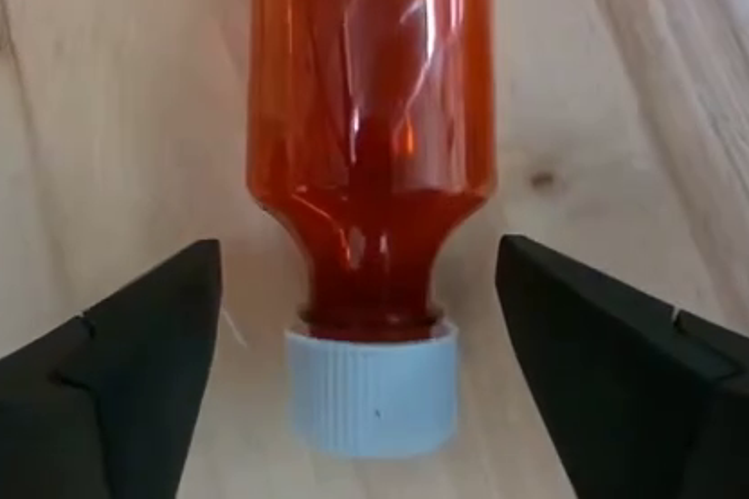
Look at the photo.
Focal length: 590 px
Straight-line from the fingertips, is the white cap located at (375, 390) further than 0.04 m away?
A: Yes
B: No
B
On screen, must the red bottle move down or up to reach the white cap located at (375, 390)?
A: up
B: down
B
